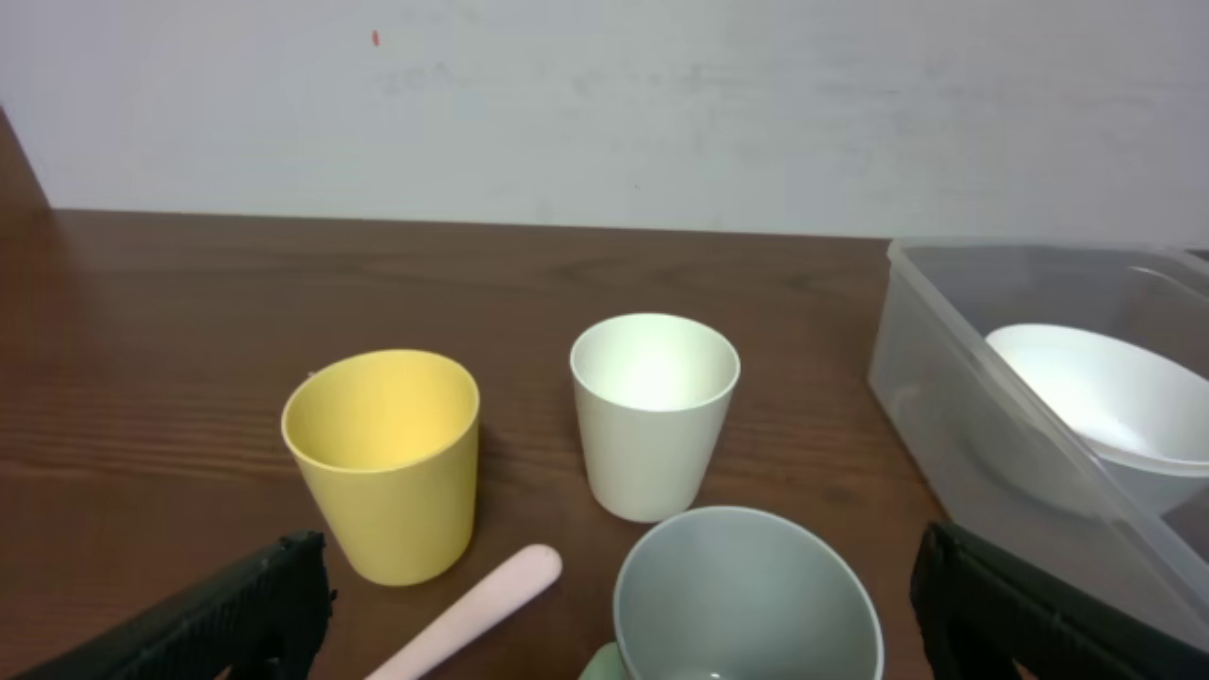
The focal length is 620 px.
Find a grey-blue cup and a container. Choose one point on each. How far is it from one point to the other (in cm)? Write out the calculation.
Grey-blue cup: pixel (741, 601), depth ≈ 21.9 cm
Container: pixel (1026, 488), depth ≈ 24.9 cm
Offset in the image plane ≈ 12.8 cm
Depth offset = 24.9 - 21.9 = 3.0 cm
Total distance = √(offset in the image plane² + depth offset²) = √(12.8² + 3.0²) = 13.1 cm
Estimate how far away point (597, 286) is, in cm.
50.8
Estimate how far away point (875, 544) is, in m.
0.301
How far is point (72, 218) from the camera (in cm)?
58.4
